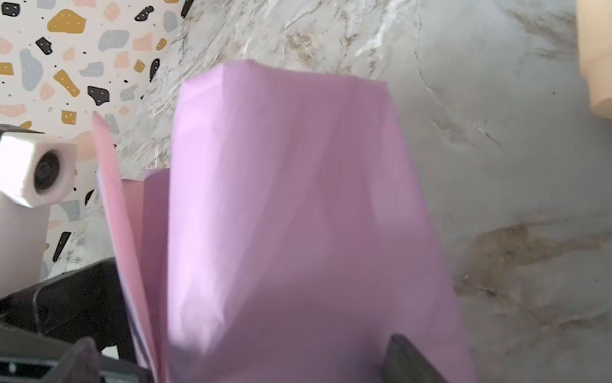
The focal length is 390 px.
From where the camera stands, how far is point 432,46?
29.9 centimetres

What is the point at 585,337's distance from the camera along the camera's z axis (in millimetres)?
197

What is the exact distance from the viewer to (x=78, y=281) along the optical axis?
20.4 cm

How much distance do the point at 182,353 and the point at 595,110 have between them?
21.3 cm

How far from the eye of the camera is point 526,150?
0.235 metres

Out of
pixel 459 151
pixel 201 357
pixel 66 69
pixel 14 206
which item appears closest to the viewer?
pixel 201 357

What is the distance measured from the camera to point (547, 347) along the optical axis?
203 mm

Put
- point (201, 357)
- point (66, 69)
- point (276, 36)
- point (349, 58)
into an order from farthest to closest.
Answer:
point (66, 69), point (276, 36), point (349, 58), point (201, 357)

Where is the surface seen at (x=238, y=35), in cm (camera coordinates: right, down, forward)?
(-9.3, -20.1, 50.5)

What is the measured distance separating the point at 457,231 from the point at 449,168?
38 millimetres

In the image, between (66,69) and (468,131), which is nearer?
(468,131)

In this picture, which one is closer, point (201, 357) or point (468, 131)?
point (201, 357)

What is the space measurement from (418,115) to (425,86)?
0.022 m

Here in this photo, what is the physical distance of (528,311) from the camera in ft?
0.693

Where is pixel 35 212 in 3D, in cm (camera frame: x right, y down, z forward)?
(-13.6, 1.0, 18.0)

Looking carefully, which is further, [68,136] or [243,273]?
[68,136]

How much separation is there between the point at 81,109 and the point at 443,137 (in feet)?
2.063

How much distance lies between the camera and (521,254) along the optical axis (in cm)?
22.1

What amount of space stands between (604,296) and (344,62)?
234mm

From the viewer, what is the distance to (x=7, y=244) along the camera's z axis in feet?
0.558

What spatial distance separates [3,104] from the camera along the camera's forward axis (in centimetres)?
56.2

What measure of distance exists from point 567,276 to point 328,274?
0.491 feet

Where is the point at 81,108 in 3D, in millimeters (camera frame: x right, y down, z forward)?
(-409, -139, 642)
